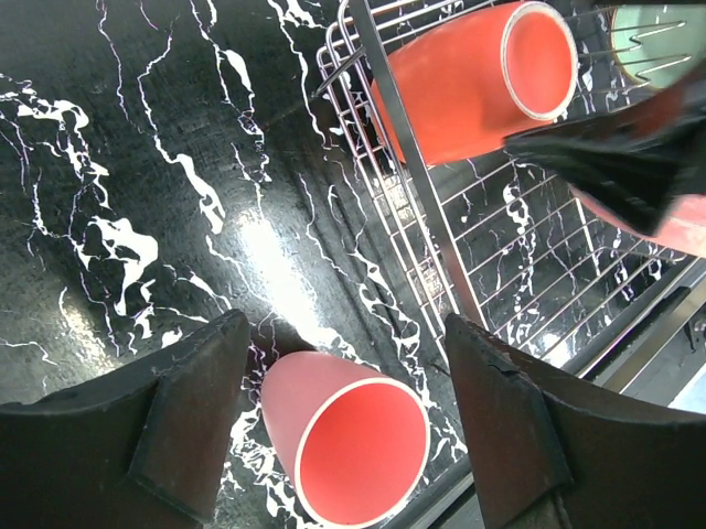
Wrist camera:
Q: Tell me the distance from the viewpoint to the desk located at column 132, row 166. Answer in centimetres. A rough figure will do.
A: around 25 centimetres
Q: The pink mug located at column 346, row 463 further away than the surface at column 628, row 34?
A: no
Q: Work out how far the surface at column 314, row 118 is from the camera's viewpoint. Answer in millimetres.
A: around 299 millimetres
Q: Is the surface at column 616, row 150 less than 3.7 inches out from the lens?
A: no
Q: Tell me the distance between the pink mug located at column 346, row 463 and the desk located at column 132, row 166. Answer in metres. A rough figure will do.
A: around 0.22 metres
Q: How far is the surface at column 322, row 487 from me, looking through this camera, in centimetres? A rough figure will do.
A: around 23 centimetres
